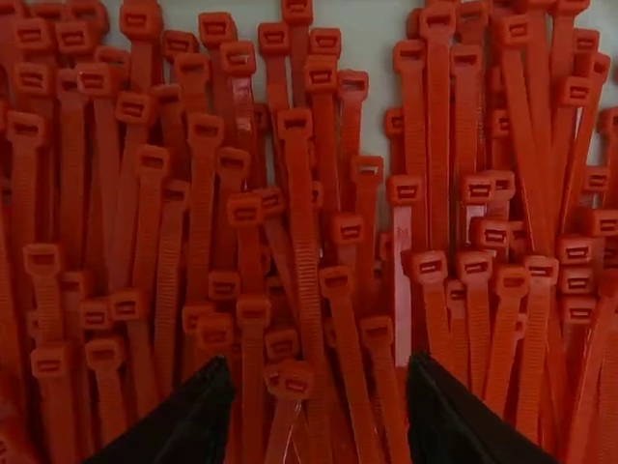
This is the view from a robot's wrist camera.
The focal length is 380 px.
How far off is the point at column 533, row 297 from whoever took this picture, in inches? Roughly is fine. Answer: About 4 inches.
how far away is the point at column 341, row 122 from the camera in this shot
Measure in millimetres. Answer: About 112 millimetres.
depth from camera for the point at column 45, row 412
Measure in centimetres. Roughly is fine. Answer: About 11 centimetres.
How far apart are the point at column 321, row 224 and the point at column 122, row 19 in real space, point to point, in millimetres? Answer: About 77 millimetres.
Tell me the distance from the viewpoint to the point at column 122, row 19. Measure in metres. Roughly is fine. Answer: About 0.10 metres.
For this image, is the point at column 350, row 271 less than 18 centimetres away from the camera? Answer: Yes.
